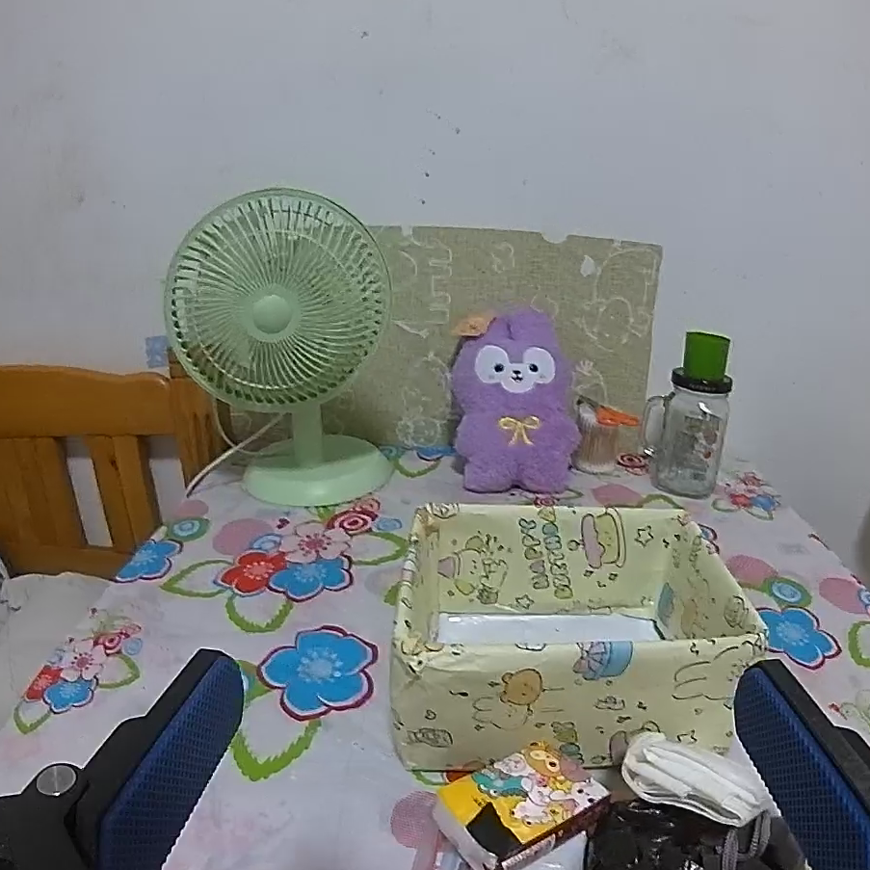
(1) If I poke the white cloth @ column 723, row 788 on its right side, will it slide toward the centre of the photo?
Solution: yes
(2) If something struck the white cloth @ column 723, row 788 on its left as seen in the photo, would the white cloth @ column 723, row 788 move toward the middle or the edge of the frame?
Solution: the edge
